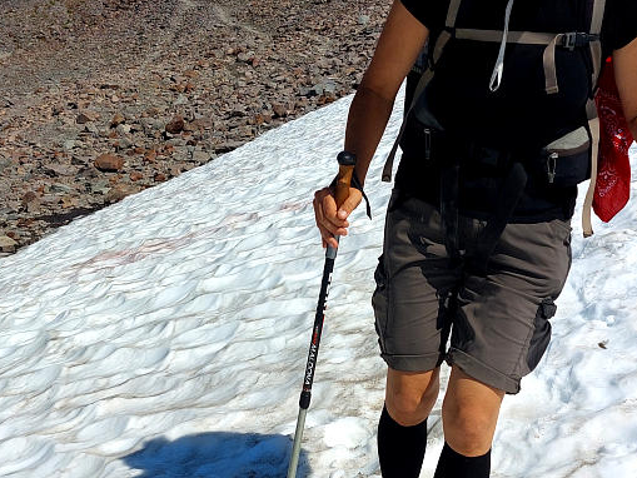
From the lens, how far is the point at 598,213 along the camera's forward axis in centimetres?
286

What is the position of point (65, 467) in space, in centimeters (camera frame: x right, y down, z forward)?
(-151, 136, 451)

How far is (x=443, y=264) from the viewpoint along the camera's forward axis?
2578 millimetres

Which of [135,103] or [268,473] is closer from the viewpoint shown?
[268,473]

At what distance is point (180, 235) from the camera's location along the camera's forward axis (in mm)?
9212

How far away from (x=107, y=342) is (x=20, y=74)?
69.0ft

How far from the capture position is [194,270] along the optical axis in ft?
25.3

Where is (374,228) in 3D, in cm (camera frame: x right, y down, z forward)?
(53, -10, 725)

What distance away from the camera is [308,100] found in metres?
17.4

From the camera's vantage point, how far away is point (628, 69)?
2.52 m

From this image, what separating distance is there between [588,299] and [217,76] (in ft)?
54.0

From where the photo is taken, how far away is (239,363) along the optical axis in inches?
215

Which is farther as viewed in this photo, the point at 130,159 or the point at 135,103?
the point at 135,103

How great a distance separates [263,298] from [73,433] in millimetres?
2083

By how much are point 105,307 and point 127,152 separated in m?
8.90

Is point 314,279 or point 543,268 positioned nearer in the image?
point 543,268

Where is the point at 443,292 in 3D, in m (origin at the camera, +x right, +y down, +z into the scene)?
(0.42, 0.18, 2.62)

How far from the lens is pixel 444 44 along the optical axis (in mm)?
2450

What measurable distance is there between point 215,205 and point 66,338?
3.70 meters

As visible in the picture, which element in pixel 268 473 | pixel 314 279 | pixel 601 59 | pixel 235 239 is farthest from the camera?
pixel 235 239

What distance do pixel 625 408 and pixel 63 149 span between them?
14.0 m

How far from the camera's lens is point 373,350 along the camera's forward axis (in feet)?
16.5

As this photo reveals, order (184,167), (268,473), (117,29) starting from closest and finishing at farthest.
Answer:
1. (268,473)
2. (184,167)
3. (117,29)
